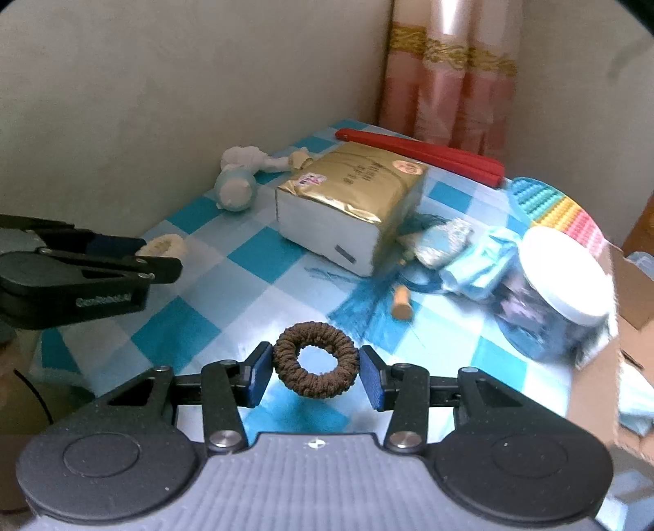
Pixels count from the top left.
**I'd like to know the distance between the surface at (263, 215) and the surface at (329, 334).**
Approx. 8.1 inches.

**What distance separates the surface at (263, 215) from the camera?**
Approx. 12.4 inches.

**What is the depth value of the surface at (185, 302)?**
Approx. 9.2 inches.

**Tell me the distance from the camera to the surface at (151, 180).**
Approx. 10.8 inches.

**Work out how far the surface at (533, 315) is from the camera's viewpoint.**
Approx. 8.0 inches.

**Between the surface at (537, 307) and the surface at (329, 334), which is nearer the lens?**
The surface at (329, 334).

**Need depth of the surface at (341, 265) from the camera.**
Approx. 10.3 inches.

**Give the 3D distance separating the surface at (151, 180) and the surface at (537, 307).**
Approx. 15.1 inches.

